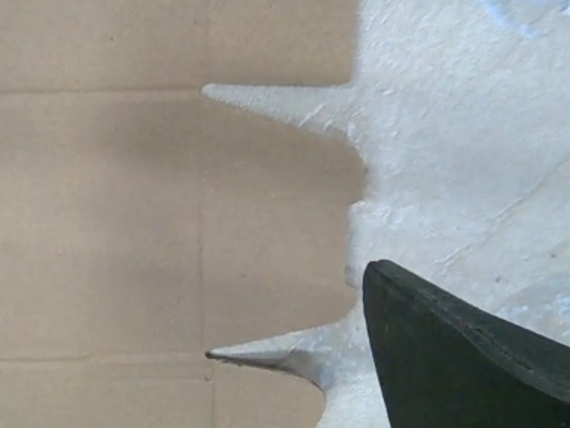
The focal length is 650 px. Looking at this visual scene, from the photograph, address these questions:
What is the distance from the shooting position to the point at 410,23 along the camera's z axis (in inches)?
7.18

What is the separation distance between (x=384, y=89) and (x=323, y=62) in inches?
0.76

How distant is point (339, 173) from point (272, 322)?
0.182 ft

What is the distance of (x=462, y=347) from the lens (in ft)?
0.344

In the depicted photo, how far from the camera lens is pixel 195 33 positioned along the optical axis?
0.176 metres

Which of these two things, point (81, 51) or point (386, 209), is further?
point (386, 209)

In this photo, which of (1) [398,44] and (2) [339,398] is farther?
(2) [339,398]

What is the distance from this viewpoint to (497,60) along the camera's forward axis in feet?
0.622

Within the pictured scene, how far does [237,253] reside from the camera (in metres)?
0.206

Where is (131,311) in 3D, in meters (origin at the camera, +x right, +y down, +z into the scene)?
(-0.051, 0.032, 0.211)

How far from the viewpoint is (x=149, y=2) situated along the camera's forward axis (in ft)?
0.561

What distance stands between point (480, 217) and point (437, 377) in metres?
0.104

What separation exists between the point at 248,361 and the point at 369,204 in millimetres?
68

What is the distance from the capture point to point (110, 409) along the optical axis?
0.747ft

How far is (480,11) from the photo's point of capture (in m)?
0.183

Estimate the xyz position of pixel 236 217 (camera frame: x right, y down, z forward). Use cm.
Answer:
(-1.6, 0.1, 20.1)

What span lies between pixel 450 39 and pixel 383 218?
0.055 m

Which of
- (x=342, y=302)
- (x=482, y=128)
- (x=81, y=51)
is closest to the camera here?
(x=81, y=51)

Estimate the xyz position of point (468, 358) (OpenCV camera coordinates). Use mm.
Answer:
(27, 21, 103)

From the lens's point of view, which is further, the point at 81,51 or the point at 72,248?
the point at 72,248

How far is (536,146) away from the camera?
0.202m

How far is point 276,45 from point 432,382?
10.2 cm

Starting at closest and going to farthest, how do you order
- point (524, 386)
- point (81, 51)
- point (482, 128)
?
point (524, 386)
point (81, 51)
point (482, 128)
